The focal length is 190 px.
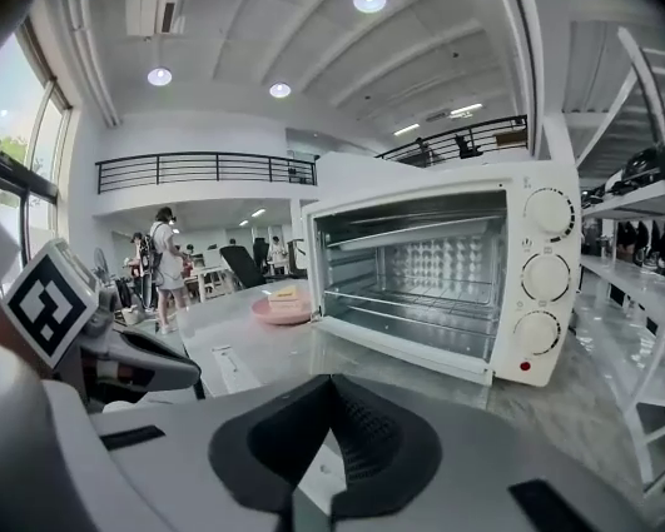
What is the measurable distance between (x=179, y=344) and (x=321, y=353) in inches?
86.68

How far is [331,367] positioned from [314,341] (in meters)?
0.094

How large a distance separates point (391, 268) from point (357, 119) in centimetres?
723.9

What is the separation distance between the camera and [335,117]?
537.6 centimetres

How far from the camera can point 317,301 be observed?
1.295 feet

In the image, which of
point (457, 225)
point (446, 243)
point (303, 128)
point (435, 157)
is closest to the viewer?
point (457, 225)

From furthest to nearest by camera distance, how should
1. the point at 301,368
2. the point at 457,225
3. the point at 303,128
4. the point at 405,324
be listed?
the point at 303,128 → the point at 405,324 → the point at 301,368 → the point at 457,225

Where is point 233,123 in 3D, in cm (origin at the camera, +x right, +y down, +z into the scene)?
(-267.4, -394.2, 420.6)

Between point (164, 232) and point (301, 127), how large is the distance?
5143 mm

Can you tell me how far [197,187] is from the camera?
3.855 m

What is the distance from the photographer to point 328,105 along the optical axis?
16.855 feet

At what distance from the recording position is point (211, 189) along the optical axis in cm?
405.1

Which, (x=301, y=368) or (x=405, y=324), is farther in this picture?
(x=405, y=324)

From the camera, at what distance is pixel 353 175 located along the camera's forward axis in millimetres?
4475

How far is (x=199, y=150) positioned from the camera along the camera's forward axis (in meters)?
3.801

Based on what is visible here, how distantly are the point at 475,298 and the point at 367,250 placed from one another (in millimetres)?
289

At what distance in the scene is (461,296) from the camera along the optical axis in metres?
0.390

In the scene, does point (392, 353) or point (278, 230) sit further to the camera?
point (278, 230)

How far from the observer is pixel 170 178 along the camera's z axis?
11.555 feet

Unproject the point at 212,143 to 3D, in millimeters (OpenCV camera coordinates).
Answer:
(-3053, -3195, 3960)

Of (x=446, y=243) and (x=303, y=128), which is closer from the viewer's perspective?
(x=446, y=243)

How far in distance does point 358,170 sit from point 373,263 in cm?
450.5

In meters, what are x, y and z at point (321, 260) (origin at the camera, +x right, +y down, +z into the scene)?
(-0.023, -0.011, 0.387)
